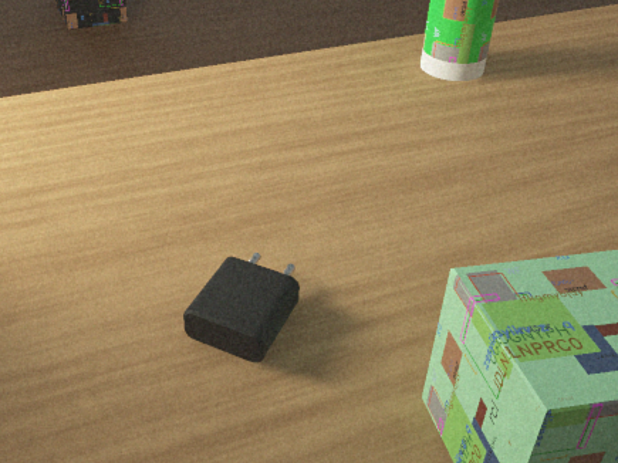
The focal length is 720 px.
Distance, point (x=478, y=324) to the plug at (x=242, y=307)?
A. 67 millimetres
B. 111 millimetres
B. 111 millimetres
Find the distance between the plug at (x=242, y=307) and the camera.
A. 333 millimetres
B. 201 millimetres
A. 333 millimetres
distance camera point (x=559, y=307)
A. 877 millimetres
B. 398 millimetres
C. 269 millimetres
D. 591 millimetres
C. 269 millimetres
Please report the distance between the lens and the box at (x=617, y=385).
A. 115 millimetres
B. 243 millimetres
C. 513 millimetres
B. 243 millimetres
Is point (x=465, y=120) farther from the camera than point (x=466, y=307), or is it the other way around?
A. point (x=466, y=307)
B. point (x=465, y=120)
B. point (x=465, y=120)
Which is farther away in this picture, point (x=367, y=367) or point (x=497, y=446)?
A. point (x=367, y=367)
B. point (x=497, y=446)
A. point (x=367, y=367)
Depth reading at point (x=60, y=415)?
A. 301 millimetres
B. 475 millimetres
A. 301 millimetres
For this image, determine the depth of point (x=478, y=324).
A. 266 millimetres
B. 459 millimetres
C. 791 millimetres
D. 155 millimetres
A. 266 millimetres
